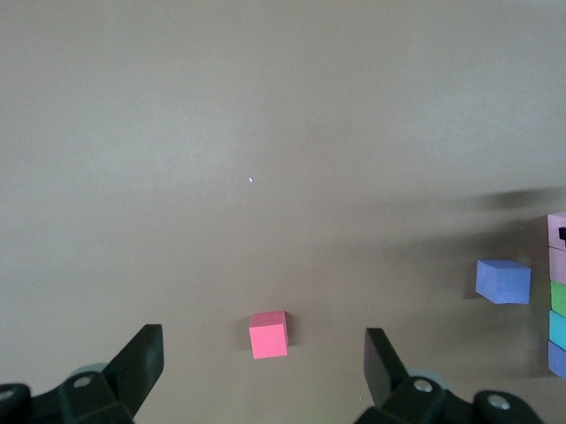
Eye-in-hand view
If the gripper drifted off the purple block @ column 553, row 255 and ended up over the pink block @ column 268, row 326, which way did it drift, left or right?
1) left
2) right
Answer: 1)
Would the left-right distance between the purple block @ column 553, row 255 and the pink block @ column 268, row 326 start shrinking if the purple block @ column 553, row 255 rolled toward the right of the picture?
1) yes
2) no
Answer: 2)
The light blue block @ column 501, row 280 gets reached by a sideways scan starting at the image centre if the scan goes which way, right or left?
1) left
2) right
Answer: 2)
